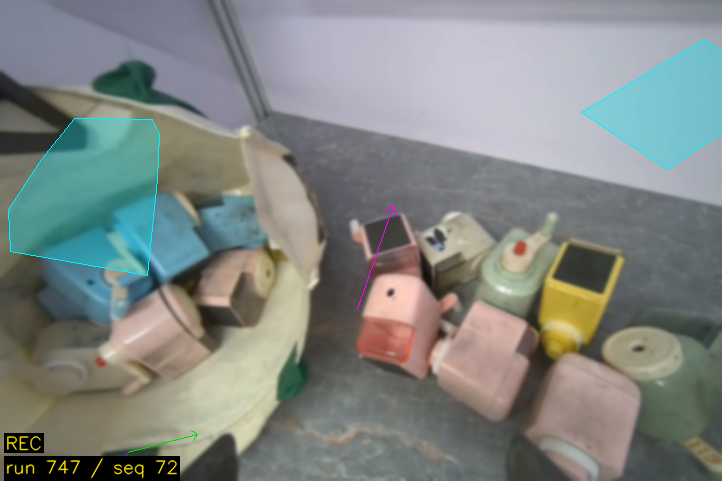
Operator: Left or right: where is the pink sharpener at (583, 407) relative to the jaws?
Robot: To grasp the pink sharpener at (583, 407), the jaws have to slide right.
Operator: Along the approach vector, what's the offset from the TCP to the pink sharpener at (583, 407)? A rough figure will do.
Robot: The approach depth from the fingertips to the pink sharpener at (583, 407) is about 10 centimetres.
